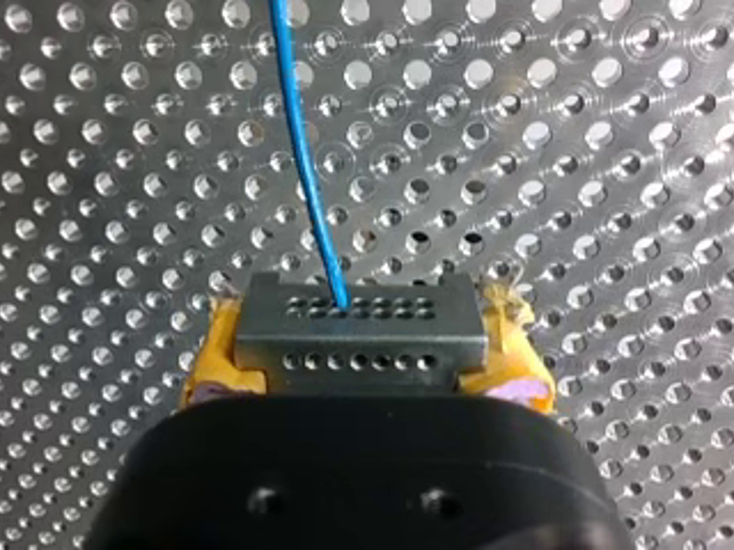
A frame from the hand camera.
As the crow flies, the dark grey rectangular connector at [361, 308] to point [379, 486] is 2.2 inches.
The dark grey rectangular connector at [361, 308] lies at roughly 5.1 inches from the camera.
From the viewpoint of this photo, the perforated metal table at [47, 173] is 10.4 inches away.
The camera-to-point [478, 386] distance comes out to 4.7 inches.
